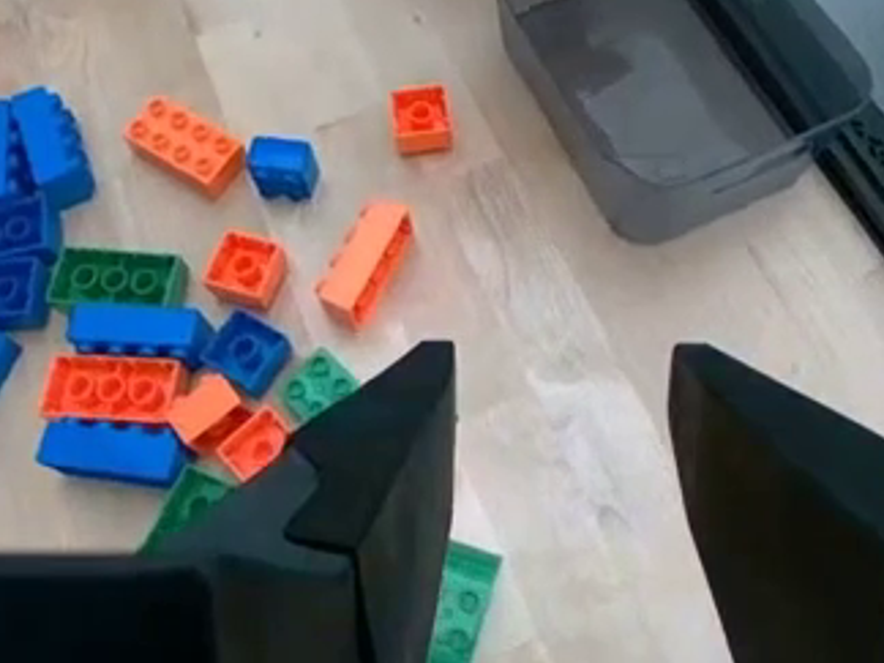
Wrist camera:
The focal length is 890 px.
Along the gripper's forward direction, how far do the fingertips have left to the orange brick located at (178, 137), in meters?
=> 0.388 meters from the fingertips.
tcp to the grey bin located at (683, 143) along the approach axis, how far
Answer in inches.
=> The grey bin located at (683, 143): 16.0 inches.
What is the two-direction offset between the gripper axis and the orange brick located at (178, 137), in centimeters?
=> The gripper should go 18.8 centimeters to the left and 7.6 centimeters down.
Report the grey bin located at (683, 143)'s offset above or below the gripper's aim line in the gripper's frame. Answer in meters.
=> For the arm to point straight at the grey bin located at (683, 143), its up/down shift in the tool frame is 0.084 meters down.
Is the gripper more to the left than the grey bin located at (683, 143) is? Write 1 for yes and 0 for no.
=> 1
